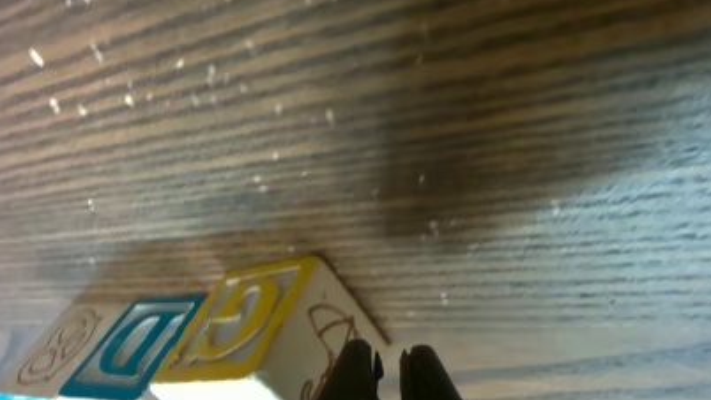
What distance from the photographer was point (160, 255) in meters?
0.142

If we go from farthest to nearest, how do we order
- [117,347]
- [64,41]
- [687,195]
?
[117,347] → [64,41] → [687,195]

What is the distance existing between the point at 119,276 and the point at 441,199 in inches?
3.85

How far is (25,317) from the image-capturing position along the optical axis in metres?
0.197

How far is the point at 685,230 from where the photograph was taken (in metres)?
0.083

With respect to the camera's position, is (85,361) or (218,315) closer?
(218,315)

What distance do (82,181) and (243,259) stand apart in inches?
1.59

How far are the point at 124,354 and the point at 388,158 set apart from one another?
0.287ft

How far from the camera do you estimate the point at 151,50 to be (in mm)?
100

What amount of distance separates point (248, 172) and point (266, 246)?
0.020m

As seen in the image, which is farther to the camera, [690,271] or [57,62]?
[57,62]

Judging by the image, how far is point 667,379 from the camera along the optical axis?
0.345ft

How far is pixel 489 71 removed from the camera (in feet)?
0.257

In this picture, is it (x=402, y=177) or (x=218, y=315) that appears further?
(x=218, y=315)

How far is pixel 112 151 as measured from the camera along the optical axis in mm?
123

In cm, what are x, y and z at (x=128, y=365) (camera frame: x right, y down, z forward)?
(-5.2, 3.8, 13.9)

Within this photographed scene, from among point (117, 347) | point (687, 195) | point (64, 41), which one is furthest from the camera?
point (117, 347)

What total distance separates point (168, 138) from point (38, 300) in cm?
10.2

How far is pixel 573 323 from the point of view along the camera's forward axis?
10.5 cm

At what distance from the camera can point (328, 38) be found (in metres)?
0.085

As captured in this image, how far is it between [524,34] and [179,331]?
10.5 cm

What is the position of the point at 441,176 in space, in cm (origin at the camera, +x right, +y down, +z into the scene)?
(1.4, -0.4, 9.4)

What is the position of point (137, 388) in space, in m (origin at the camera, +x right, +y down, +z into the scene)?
(-0.047, 0.040, 0.131)
